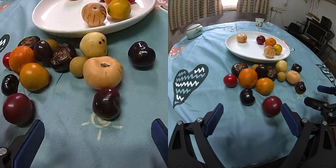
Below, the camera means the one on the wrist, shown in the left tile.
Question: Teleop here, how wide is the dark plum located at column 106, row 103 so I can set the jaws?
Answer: 2.8 centimetres

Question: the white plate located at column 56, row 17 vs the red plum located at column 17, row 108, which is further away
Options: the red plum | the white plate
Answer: the white plate

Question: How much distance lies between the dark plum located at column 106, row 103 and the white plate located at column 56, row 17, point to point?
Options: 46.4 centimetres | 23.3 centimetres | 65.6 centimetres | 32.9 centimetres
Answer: 23.3 centimetres

